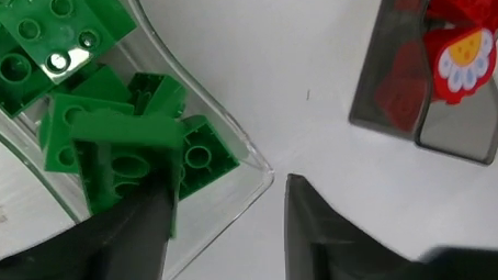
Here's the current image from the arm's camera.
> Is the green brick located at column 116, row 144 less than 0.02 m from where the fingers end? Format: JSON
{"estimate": false}
